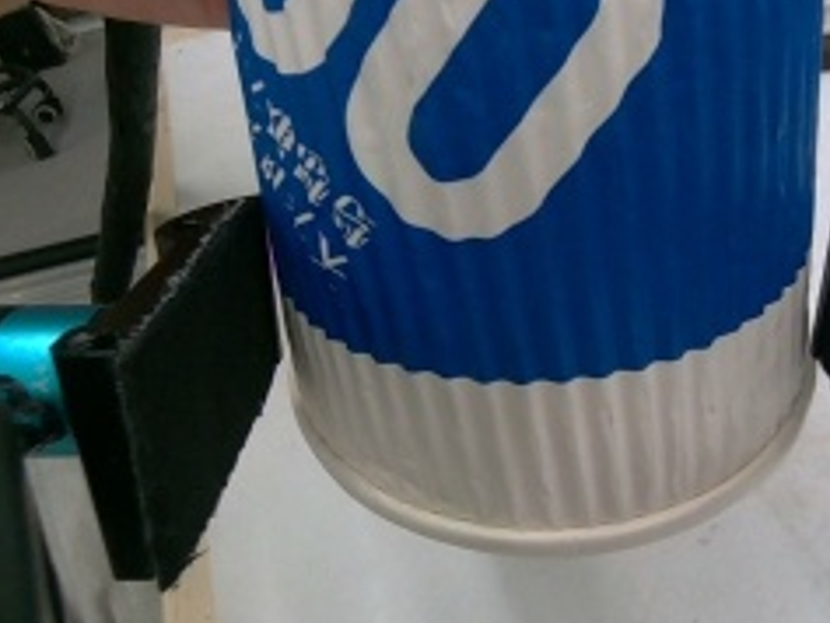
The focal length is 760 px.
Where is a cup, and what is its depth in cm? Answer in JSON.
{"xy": [530, 29], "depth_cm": 6.9}
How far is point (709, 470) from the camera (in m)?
0.106
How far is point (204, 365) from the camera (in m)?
0.086
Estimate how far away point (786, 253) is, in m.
0.089
